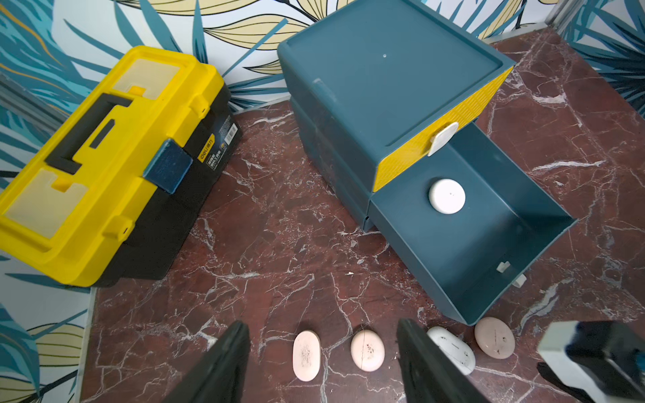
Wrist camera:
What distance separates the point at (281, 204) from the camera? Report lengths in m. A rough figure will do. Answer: Approximately 0.45 metres.
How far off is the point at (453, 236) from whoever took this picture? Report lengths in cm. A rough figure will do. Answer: Its depth is about 33 centimetres.
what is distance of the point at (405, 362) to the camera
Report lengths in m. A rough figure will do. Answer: Approximately 0.09 metres.
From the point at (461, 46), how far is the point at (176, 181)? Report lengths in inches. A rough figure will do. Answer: I get 17 inches.
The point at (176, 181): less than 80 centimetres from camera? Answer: yes
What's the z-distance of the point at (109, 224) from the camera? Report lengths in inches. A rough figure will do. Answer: Maybe 12 inches.
